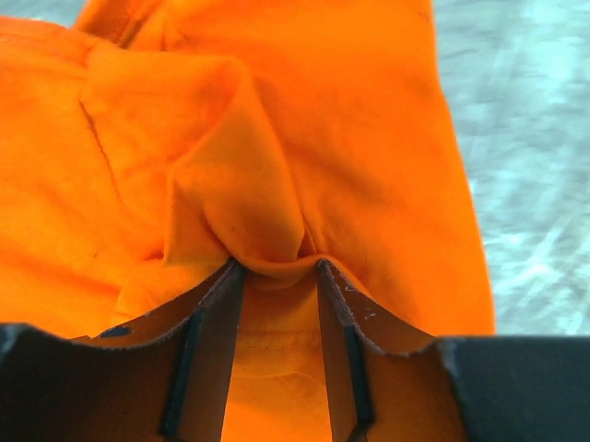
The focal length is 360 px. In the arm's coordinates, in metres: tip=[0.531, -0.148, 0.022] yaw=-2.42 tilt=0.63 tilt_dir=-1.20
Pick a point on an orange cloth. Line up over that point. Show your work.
Orange cloth: at (273, 133)
Going straight down, the gripper lands at: (279, 266)
Gap right in the image ≈ -0.002 m
Gap up in the image ≈ 0.052 m
Image right, in the arm's axes = (cos(yaw), sin(yaw)) = (cos(-2.42), sin(-2.42)) = (-0.751, -0.661)
Image up, in the arm's axes = (-sin(yaw), cos(yaw)) = (0.661, -0.751)
Move = gap right · image right + gap up · image up = -0.002 · (-0.751, -0.661) + 0.052 · (0.661, -0.751) = (0.036, -0.038) m
Target = tip + move = (0.531, -0.148) + (0.036, -0.038) = (0.567, -0.186) m
Distance to move = √(0.036² + (-0.038)²) = 0.052 m
Lined up already (within 0.02 m)? 0.052 ≥ 0.02, so no
